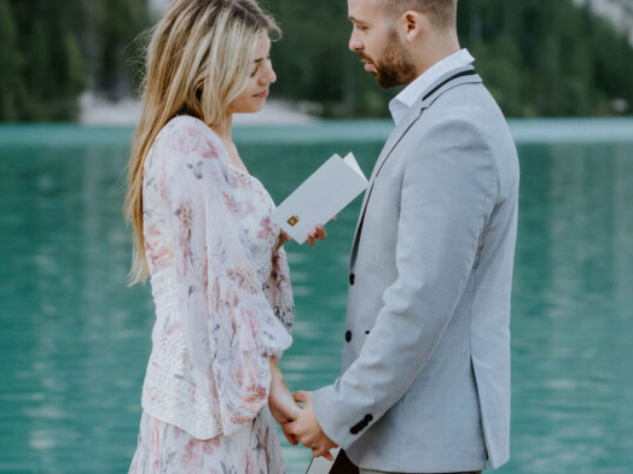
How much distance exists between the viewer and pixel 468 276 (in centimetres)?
356

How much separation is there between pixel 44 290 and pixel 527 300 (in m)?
6.63

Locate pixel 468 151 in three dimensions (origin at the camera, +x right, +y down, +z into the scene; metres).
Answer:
(0.38, -0.22, 3.55)

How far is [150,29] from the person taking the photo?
14.0ft

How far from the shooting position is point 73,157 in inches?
2452

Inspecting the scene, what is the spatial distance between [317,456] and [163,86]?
1.11 metres

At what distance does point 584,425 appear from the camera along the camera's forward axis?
11.5 m

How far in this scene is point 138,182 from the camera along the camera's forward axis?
12.7 ft

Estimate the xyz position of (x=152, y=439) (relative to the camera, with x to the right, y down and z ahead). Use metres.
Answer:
(-0.45, 0.55, 3.87)

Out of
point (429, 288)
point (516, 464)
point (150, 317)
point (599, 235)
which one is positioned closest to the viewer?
point (429, 288)

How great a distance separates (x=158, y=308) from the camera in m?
4.01

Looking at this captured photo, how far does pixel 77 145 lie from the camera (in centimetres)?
7965

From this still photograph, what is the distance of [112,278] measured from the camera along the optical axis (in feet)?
68.5

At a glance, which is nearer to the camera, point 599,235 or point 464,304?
point 464,304

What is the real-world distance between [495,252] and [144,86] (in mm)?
1121

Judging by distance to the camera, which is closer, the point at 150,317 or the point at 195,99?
the point at 195,99

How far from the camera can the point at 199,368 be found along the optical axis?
3.78m

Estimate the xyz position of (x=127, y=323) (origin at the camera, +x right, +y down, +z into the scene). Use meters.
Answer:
(-2.24, 1.03, 16.70)

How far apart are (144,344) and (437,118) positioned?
472 inches

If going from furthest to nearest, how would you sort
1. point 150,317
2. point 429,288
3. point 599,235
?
1. point 599,235
2. point 150,317
3. point 429,288

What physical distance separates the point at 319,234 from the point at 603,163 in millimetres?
54080

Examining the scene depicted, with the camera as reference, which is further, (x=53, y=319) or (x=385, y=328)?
(x=53, y=319)

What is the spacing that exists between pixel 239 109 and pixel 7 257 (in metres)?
19.9
